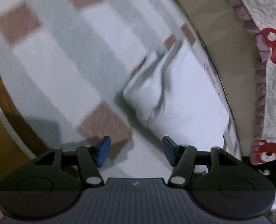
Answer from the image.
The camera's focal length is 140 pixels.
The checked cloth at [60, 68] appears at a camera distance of 0.149 m.
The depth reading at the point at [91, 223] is 0.037 m.
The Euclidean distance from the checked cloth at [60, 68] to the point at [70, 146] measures 0.093 m.
